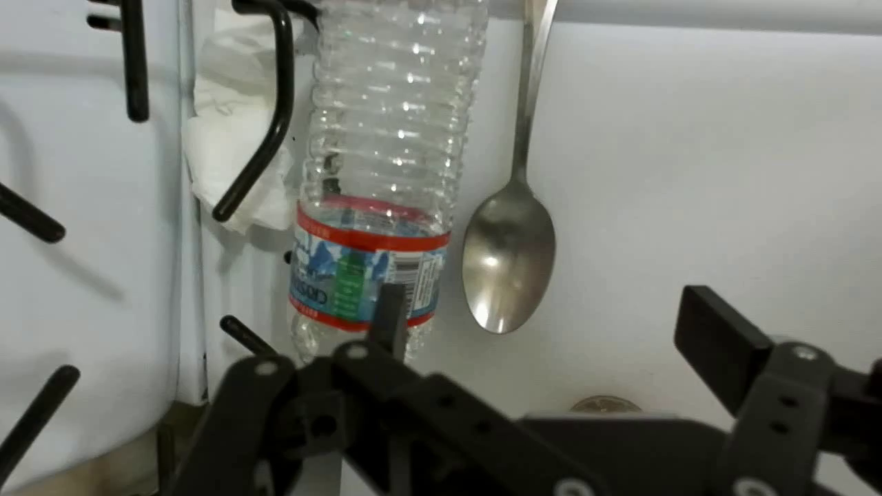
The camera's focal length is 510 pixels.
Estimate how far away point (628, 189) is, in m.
0.22
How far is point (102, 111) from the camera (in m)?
0.23
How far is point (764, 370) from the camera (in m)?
0.10
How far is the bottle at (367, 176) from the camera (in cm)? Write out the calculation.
Real size: about 6.3 cm
Edge pixels: (302, 170), (458, 186)
Size in pixels = sqrt((458 - 302)^2 + (186 - 170)^2) = 157 px
Distance = focal length * real size / size in pixels = 510 * 6.3 / 157 = 20.5 cm
